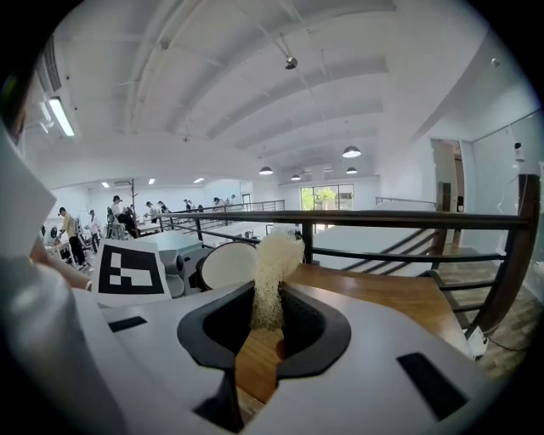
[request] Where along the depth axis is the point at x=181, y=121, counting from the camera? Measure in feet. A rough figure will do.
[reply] Around 8 feet
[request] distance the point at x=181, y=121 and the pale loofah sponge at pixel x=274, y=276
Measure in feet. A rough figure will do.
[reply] Around 13 feet
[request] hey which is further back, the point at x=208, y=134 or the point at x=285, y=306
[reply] The point at x=208, y=134
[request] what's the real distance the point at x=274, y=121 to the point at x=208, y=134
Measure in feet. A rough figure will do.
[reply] Around 6 feet
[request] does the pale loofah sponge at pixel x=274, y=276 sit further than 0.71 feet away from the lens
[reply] No
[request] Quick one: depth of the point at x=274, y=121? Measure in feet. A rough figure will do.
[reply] Around 10 feet
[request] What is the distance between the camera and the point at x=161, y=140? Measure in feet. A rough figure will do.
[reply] Around 8 feet
